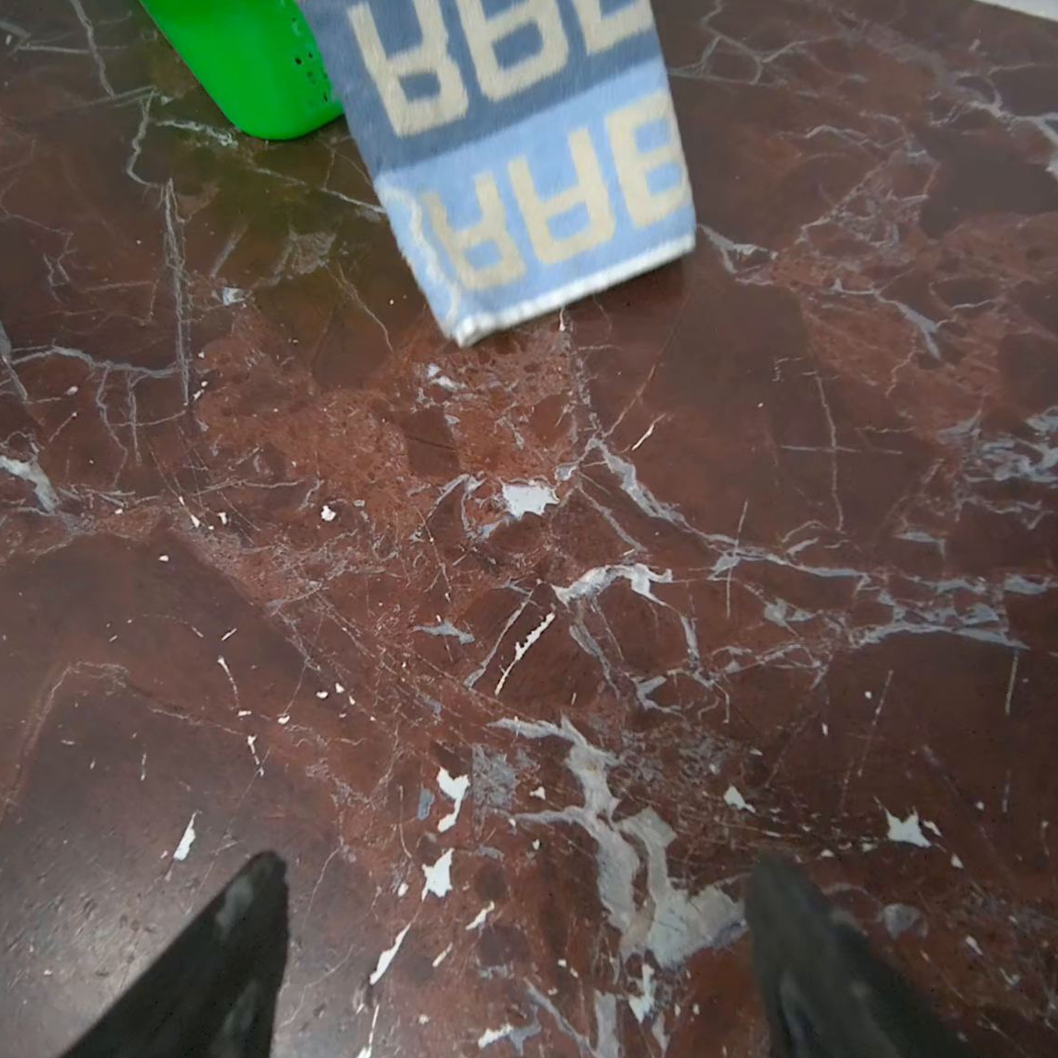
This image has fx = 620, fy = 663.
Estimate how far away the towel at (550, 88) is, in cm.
22.3
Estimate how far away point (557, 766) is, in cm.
20.2
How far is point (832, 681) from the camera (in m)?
0.206
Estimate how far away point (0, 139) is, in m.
0.353
